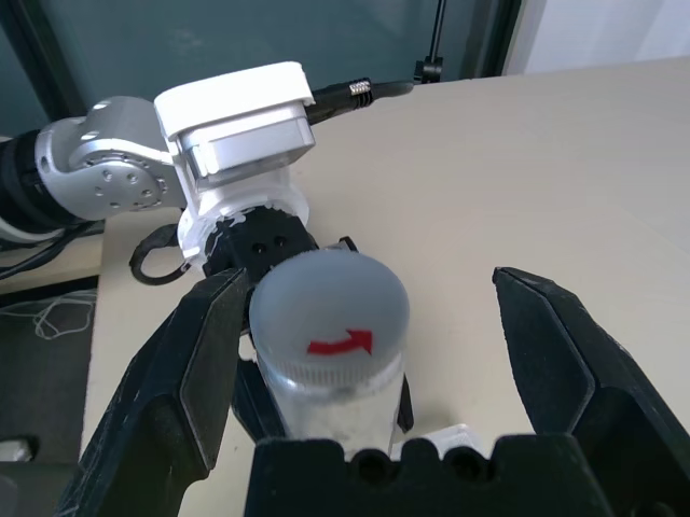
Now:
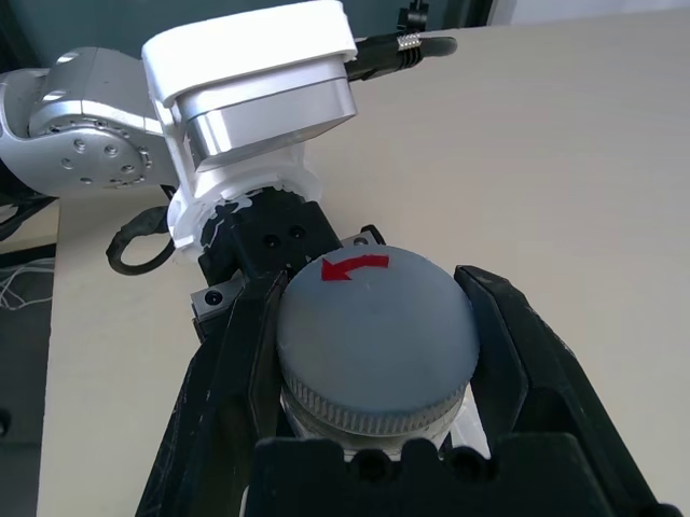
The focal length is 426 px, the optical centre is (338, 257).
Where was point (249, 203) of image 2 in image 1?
[243, 218]
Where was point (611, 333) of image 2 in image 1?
hidden
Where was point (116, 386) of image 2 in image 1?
hidden
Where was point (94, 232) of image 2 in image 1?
[126, 259]
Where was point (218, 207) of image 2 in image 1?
[218, 222]
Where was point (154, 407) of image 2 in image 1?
hidden
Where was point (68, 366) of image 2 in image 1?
[95, 375]
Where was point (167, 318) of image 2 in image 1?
hidden
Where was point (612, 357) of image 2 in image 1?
hidden
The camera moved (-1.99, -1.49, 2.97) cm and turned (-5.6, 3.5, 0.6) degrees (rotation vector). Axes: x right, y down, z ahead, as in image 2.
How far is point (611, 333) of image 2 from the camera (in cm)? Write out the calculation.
Match in image 1: hidden, so can't triangulate
Depth: about 35.2 cm
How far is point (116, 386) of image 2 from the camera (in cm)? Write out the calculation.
Match in image 1: hidden, so can't triangulate
Depth: about 29.8 cm
